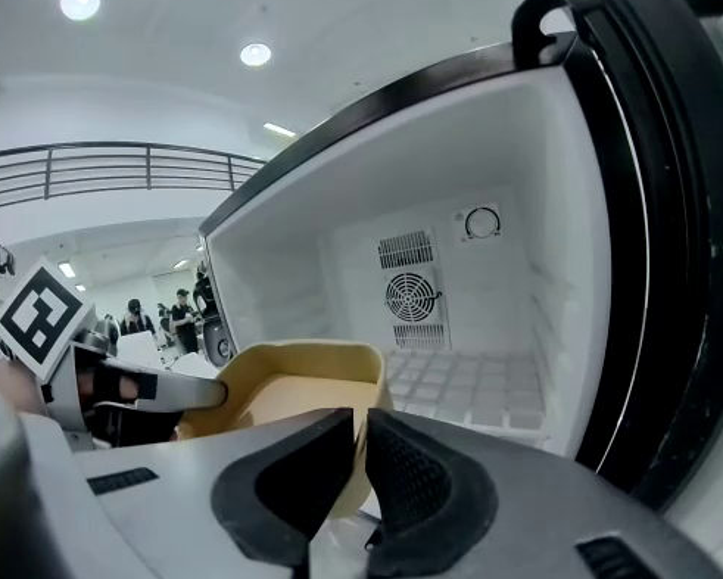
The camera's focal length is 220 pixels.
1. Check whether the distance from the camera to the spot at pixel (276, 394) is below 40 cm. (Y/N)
Y
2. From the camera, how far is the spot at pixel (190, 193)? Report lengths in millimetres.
3023
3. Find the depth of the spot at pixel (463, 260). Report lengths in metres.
0.296
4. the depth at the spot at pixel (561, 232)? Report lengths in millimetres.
100
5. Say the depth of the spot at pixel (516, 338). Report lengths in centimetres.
27.0
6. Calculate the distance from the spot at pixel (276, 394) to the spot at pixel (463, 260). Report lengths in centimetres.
28.3
